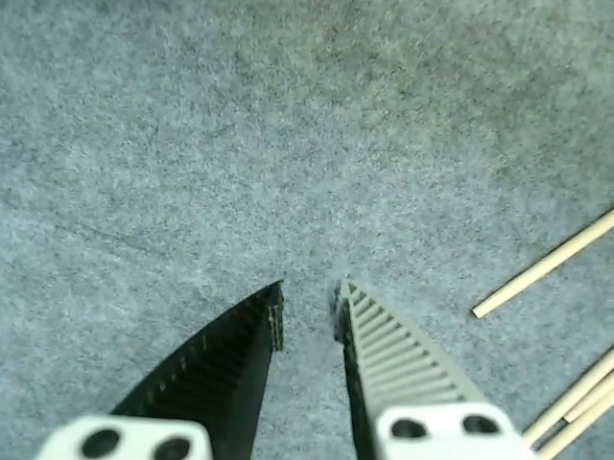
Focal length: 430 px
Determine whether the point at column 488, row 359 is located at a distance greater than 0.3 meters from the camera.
no
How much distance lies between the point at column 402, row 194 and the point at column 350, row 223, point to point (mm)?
About 23 millimeters apart.
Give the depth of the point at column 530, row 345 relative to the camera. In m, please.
I'd estimate 0.192 meters.
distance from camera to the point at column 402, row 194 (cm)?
17.1 centimeters.
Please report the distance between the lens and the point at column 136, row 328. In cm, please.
I'd say 18.3 centimeters.
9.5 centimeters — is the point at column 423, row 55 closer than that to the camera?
no
